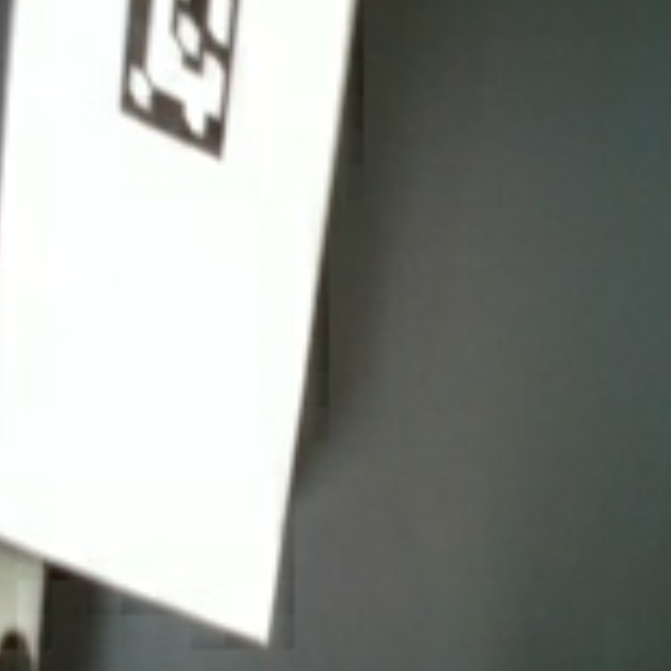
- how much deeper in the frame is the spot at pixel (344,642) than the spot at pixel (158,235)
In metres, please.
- 0.048 m.
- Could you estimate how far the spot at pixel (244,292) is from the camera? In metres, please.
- 0.132 m.
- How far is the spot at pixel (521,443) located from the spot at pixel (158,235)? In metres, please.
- 0.095 m.
